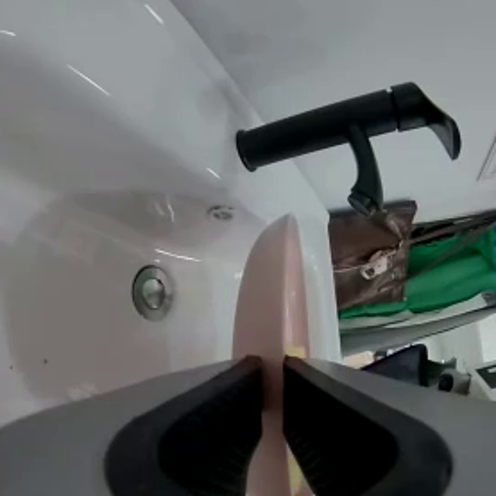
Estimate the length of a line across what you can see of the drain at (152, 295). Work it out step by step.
Real size ~ 6.0 cm
Edges: (152, 265), (152, 319)
Apparent size = 319 - 265 = 54 px
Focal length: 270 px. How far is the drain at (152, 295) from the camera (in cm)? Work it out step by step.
Depth = focal length * real size / apparent size = 270 * 6.0 / 54 = 30.0 cm
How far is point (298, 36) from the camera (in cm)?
25.0
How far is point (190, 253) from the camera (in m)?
0.344
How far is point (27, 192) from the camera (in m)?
0.170
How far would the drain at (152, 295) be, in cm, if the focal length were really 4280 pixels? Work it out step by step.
Depth = focal length * real size / apparent size = 4280 * 6.0 / 54 = 475.6 cm
